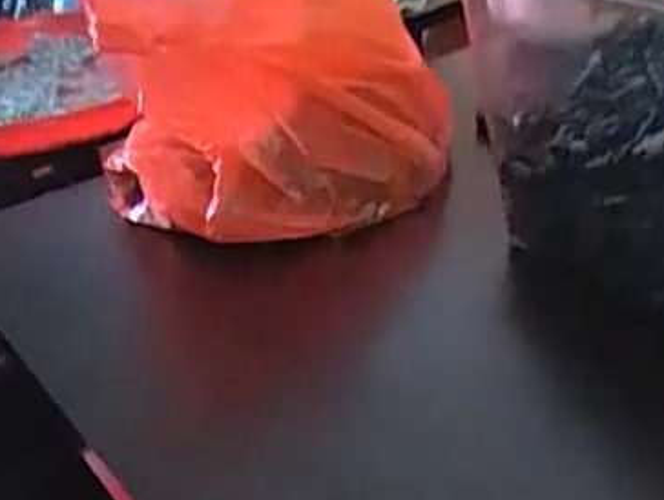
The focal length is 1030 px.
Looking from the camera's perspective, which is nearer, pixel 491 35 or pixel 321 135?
pixel 321 135

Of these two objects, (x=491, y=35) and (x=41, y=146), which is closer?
(x=41, y=146)

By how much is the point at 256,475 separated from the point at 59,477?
0.195 meters

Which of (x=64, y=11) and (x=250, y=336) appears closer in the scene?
(x=250, y=336)

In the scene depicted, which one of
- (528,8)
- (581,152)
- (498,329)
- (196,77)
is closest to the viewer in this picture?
(581,152)

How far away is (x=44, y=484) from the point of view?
32.00 inches

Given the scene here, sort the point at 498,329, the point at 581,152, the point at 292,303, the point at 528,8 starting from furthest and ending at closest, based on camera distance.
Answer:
1. the point at 528,8
2. the point at 292,303
3. the point at 498,329
4. the point at 581,152

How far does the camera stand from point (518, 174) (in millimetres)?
469

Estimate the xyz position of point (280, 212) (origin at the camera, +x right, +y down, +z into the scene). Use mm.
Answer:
(-25, -18, 498)

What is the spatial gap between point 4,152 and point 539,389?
36.2 centimetres

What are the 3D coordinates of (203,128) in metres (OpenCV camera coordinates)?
(-0.064, -0.060, 0.508)

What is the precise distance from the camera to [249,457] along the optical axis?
0.720 metres

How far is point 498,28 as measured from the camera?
2.658 feet

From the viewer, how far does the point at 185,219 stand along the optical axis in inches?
20.38

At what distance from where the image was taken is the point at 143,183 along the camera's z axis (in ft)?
1.736

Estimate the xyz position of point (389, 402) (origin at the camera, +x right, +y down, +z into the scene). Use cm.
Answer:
(3.6, 9.7, 66.1)

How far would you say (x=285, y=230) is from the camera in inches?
19.77

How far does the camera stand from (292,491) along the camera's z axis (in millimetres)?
721

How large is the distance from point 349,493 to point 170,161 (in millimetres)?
290

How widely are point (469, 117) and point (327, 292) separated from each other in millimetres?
134

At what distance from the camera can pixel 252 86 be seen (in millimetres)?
492

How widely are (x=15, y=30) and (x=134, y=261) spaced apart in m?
0.306

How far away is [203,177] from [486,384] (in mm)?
215
